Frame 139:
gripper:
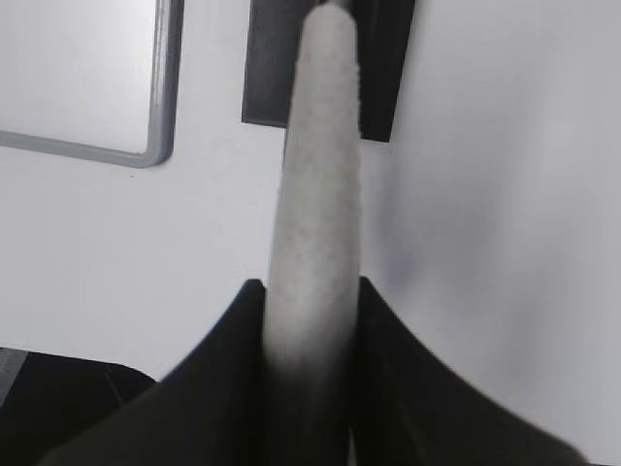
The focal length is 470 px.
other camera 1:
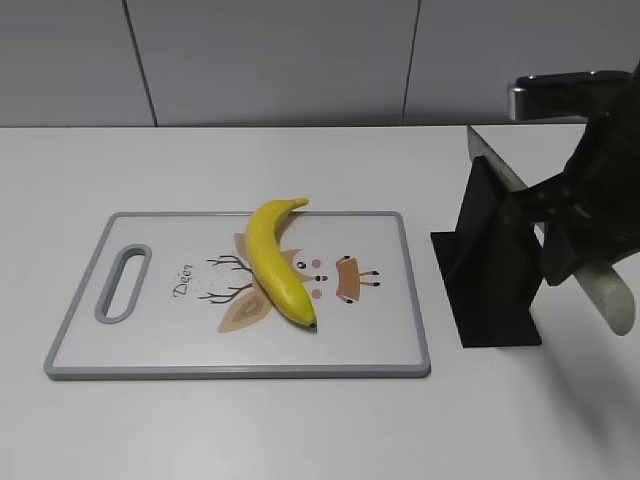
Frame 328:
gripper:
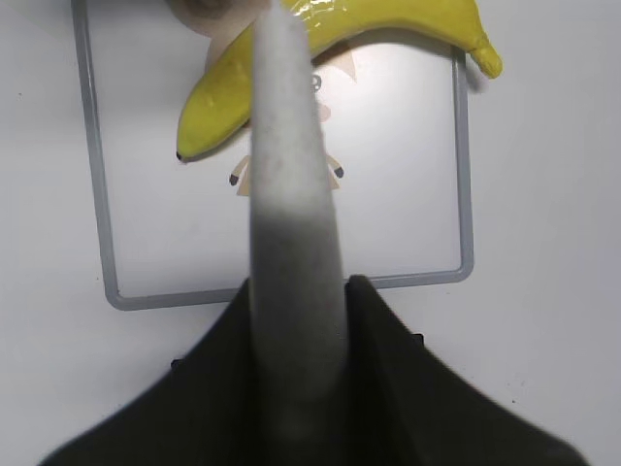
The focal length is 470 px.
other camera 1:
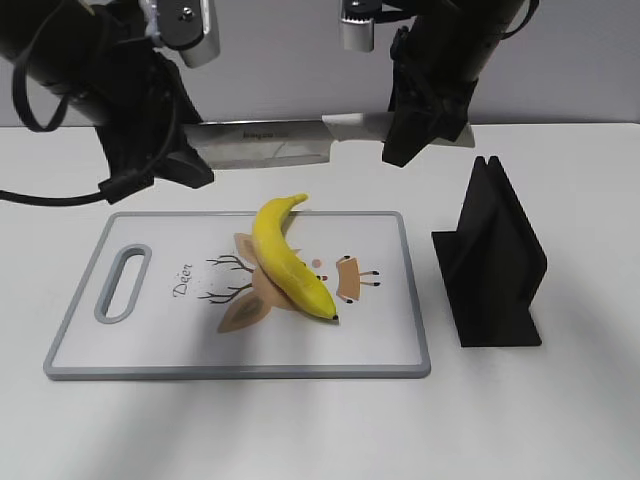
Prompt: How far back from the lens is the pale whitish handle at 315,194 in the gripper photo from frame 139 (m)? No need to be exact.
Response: 0.10

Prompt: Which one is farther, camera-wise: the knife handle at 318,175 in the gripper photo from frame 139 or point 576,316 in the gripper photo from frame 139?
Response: point 576,316 in the gripper photo from frame 139

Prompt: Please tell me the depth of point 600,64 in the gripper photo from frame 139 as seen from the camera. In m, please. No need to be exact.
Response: 0.24

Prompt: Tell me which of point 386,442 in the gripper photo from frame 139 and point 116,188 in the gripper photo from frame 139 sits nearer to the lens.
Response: point 386,442 in the gripper photo from frame 139

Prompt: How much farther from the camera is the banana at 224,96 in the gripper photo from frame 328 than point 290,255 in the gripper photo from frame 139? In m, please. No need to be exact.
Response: 0.15

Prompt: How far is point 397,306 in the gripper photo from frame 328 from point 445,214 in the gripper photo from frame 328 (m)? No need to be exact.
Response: 0.06

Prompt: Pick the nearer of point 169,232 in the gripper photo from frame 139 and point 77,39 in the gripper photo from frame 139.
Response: point 77,39 in the gripper photo from frame 139

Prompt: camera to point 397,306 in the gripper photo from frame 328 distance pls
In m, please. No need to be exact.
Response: 0.30

